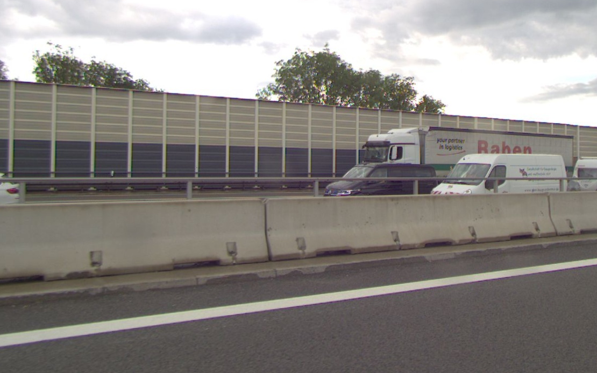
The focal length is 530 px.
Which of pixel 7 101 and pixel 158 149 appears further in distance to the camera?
pixel 158 149

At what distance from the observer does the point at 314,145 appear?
3771cm

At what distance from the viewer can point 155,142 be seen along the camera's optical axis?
32783mm

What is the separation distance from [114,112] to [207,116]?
5571 millimetres

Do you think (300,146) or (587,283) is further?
(300,146)

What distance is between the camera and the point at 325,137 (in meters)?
38.1

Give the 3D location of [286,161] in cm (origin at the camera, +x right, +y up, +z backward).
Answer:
(-78, 166, -3673)

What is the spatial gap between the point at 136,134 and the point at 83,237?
27043 mm

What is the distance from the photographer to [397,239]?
834 centimetres

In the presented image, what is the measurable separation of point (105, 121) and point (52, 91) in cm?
308

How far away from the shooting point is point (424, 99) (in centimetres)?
6554

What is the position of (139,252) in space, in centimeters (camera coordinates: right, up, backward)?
(-191, -76, -661)

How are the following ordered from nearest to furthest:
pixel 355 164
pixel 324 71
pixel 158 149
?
pixel 158 149
pixel 355 164
pixel 324 71

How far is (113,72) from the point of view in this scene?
264ft

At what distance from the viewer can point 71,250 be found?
6325 millimetres

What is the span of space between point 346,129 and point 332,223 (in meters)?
31.4

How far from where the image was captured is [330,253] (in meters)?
7.86

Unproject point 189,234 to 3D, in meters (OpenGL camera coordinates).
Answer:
(-1.39, -0.59, -6.96)

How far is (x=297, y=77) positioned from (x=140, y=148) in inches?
820

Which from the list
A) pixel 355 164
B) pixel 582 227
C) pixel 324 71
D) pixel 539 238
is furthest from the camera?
pixel 324 71

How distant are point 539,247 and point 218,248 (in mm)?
5478

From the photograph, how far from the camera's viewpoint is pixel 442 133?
3107 centimetres
